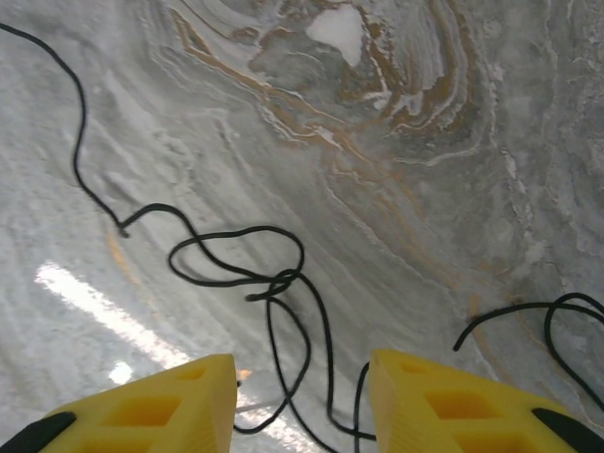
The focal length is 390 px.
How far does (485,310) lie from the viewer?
0.139m

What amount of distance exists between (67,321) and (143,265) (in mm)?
35

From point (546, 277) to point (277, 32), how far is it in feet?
0.425

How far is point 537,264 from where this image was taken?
139mm

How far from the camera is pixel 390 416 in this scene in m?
0.075

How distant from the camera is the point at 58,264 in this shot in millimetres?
140

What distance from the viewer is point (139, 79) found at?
0.451ft

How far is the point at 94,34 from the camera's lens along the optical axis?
0.137 m

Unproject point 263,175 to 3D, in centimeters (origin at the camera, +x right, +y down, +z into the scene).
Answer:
(-1.4, -1.8, 13.8)

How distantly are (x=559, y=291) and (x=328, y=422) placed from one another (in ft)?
0.314

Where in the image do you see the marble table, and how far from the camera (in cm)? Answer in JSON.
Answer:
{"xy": [378, 133], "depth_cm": 13.8}

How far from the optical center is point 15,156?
139mm

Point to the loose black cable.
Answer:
(239,243)

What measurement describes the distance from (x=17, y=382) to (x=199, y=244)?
0.085m

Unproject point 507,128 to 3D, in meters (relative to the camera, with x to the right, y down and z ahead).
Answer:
(0.073, -0.035, 0.137)

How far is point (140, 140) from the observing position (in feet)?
0.454
